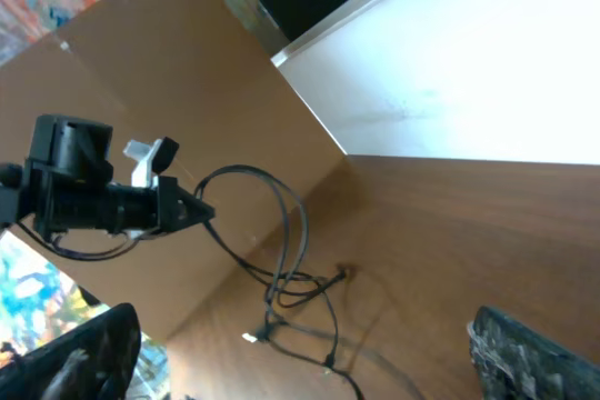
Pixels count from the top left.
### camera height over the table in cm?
42.2 cm

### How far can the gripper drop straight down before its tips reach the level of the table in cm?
36.4 cm

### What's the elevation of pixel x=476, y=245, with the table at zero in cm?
0.0 cm

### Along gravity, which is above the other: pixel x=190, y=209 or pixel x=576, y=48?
pixel x=190, y=209

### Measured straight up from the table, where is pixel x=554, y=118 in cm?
8.9 cm

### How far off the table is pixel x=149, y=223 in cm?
35.7 cm

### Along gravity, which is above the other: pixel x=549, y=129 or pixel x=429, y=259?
pixel x=549, y=129

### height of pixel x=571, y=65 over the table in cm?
17.0 cm

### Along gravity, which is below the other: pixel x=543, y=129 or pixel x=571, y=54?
pixel x=543, y=129

